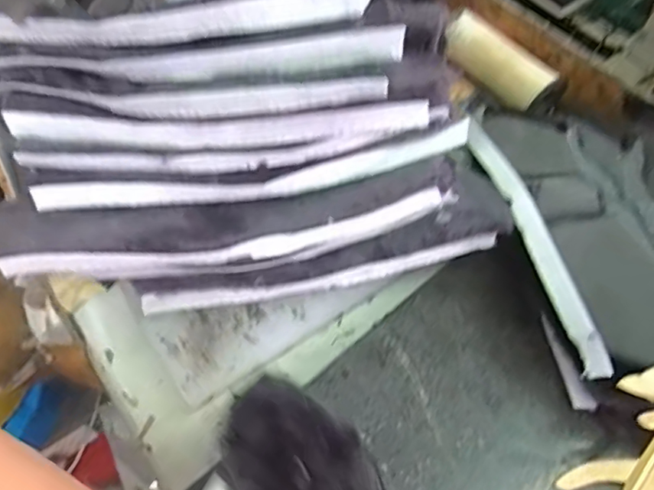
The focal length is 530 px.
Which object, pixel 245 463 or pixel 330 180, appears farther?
pixel 330 180

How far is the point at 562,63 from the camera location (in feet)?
1.825

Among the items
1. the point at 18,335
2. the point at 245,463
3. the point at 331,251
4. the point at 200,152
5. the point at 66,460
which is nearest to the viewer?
the point at 245,463

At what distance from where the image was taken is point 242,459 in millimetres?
275

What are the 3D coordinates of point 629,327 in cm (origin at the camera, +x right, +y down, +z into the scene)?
(20.6, 5.6, 36.5)

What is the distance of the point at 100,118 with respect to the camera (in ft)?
1.192

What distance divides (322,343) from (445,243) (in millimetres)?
127

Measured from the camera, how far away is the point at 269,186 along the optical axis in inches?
14.59

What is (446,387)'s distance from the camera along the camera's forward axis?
397 millimetres

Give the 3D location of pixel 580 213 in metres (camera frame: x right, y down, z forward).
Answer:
(0.199, -0.024, 0.421)

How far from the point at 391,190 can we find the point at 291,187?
70 millimetres

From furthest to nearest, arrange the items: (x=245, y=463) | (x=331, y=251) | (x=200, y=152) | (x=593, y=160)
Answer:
1. (x=593, y=160)
2. (x=331, y=251)
3. (x=200, y=152)
4. (x=245, y=463)

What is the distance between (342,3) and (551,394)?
0.308 meters

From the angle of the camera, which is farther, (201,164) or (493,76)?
(493,76)

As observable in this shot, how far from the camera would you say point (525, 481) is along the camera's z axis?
0.361 m

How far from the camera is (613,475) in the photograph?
0.360m

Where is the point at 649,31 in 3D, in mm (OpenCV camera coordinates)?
(1019, -674, 1705)

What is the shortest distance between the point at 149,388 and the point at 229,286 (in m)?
0.104

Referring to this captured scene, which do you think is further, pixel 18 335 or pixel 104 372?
pixel 18 335

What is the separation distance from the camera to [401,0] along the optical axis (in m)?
0.282

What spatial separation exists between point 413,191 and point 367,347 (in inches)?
4.94

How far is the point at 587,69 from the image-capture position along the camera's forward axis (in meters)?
0.539

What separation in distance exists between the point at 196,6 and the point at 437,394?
30.3 cm
